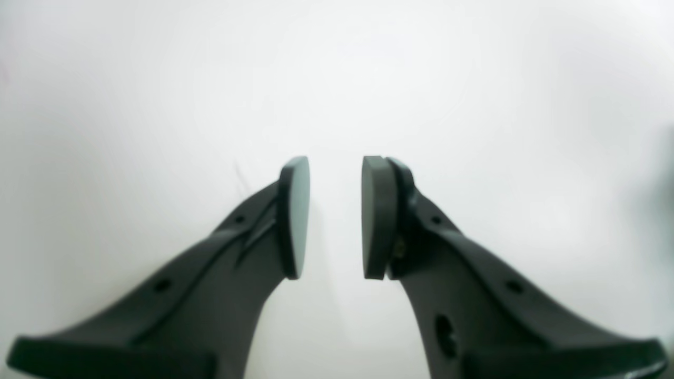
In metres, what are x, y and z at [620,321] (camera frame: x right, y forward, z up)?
(0.150, 0.152, -0.070)

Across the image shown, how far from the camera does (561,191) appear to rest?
0.587ft

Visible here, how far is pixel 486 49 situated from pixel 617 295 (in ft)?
0.594

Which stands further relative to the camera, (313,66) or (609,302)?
(313,66)

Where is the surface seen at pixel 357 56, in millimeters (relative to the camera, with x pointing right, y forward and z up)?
(11, 222, 106)

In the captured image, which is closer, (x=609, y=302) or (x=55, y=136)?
(x=609, y=302)

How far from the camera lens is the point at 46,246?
181 mm

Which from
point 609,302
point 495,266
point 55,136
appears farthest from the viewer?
point 55,136

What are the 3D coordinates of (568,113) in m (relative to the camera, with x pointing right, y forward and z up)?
(0.155, 0.195, 0.054)

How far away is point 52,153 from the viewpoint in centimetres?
20.7

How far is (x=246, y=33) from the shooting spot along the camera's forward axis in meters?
0.239

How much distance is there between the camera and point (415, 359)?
0.148 meters

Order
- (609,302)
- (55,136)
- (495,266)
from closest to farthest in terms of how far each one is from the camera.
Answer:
(495,266), (609,302), (55,136)

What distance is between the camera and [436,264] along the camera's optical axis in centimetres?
7.6

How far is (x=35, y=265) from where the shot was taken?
6.94 inches

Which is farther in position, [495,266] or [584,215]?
[584,215]

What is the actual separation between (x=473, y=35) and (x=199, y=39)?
22.3 cm

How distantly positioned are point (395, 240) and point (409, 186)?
1.7cm

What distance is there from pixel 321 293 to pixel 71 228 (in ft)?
0.557

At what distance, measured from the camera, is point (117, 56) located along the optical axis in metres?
0.239

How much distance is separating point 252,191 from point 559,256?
19.0cm

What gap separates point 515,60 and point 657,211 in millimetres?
134

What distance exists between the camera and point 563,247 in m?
0.167
